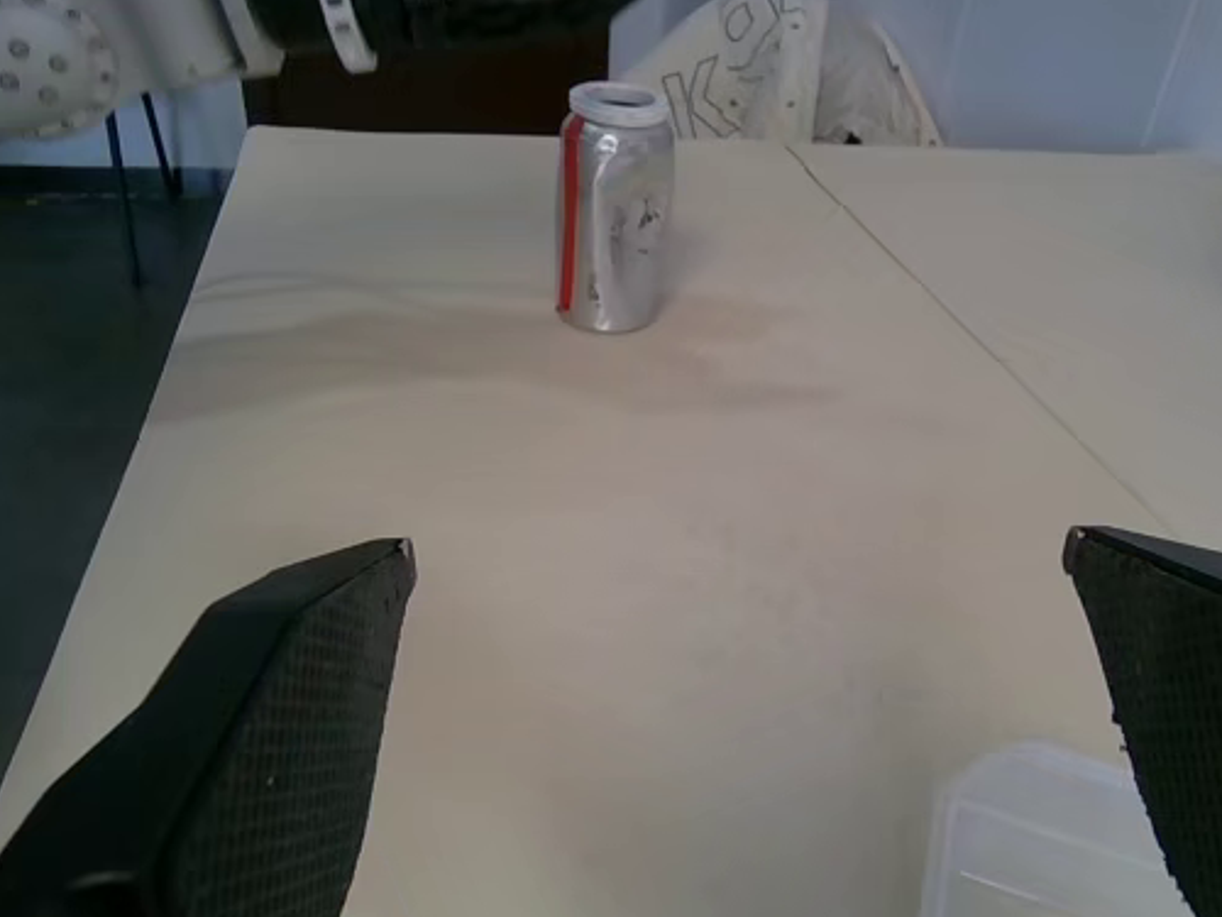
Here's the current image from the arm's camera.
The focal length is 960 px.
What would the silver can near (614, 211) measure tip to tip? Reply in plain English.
Measured along its longest side, the silver can near (614, 211) is about 0.113 metres.
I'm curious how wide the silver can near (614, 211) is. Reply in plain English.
To grasp the silver can near (614, 211), the gripper must open about 0.051 metres.
